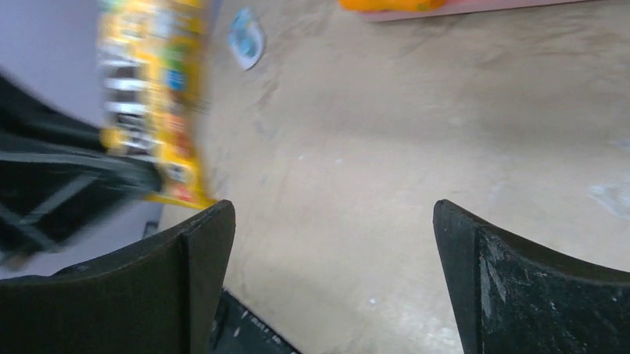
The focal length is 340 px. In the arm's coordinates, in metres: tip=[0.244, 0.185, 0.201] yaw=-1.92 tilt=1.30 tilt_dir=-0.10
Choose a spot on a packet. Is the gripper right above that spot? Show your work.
Packet: at (152, 31)
Going straight down, the gripper lands at: (488, 241)
Error right in the image ≈ -0.051 m
Error up in the image ≈ 0.079 m
Image right, in the arm's axes = (cos(yaw), sin(yaw)) = (cos(-1.92), sin(-1.92)) = (-0.342, -0.940)
Image up, in the arm's axes = (-sin(yaw), cos(yaw)) = (0.940, -0.342)
Move = error right * image right + error up * image up = -0.051 * (-0.342, -0.940) + 0.079 * (0.940, -0.342) = (0.092, 0.021) m
Goal = tip + move = (0.244, 0.185) + (0.092, 0.021) = (0.336, 0.206) m
Length of the move = sqrt(0.092^2 + 0.021^2) = 0.094 m
Lined up (within 0.02 m)? 0.094 >= 0.02, so no
